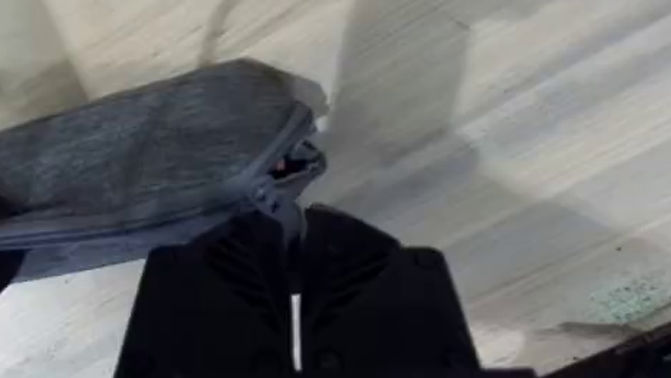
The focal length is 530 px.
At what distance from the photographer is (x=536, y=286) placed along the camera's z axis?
0.992ft

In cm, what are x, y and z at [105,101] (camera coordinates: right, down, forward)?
(-11.7, -4.5, 25.8)

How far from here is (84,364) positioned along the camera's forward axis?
31.3cm

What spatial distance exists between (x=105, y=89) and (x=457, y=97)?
0.185 m

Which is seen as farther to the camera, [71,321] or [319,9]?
[71,321]

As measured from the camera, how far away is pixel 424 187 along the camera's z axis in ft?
0.942

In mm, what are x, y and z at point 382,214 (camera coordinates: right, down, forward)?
(25, 14, 291)

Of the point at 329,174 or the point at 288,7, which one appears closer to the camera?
the point at 288,7

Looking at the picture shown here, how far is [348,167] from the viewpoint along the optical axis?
0.931 feet

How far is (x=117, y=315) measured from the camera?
305 mm

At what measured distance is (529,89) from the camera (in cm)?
27.4

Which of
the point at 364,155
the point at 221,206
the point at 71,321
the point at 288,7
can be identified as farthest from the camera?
the point at 71,321

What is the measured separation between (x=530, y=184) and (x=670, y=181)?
70 millimetres

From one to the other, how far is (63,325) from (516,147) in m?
0.279

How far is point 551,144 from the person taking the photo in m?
0.282

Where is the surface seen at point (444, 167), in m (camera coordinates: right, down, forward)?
(0.057, -0.012, 0.284)

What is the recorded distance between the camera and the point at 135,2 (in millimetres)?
260

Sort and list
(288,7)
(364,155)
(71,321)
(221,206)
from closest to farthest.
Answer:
(221,206) < (288,7) < (364,155) < (71,321)

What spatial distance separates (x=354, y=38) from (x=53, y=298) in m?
0.230

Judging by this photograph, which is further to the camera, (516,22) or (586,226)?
(586,226)

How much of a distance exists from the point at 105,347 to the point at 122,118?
15.5cm

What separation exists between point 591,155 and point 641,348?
112 millimetres

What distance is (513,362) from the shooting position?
31.5 centimetres
